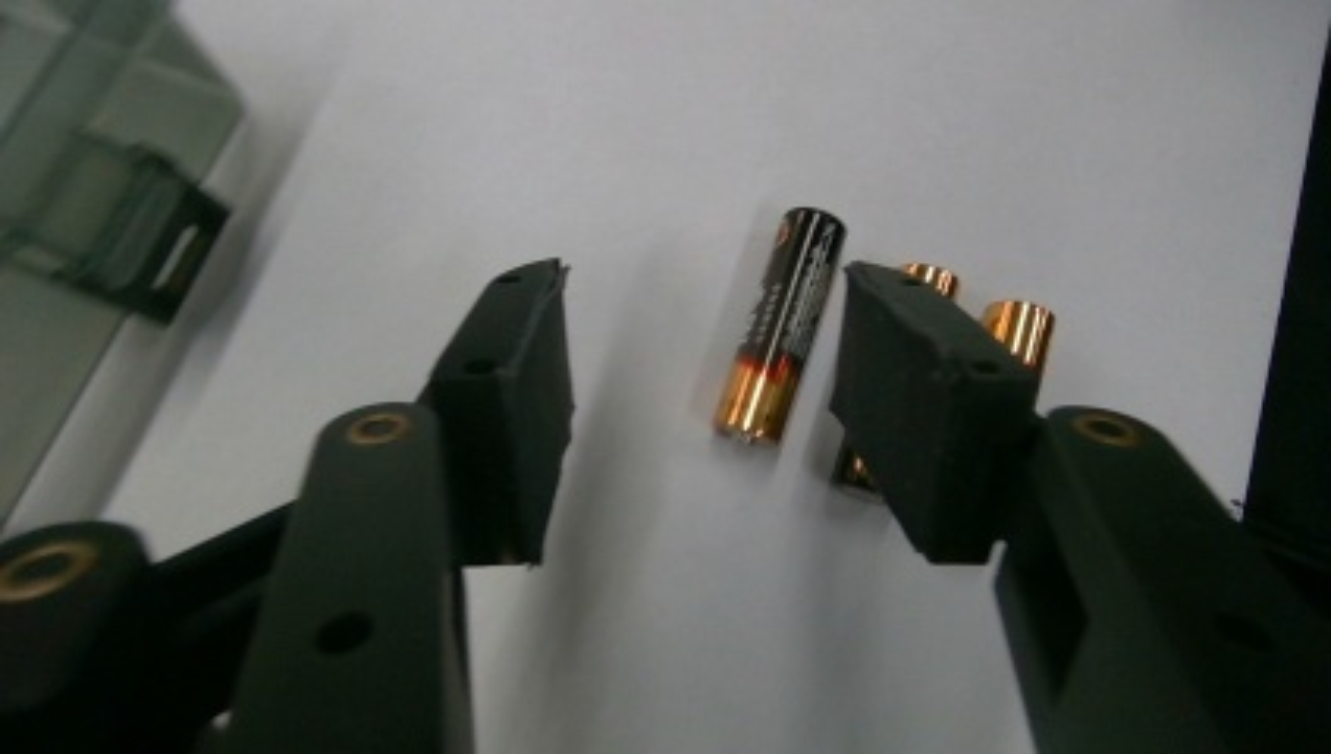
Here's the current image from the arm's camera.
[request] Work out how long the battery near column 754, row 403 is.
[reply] 5 centimetres.
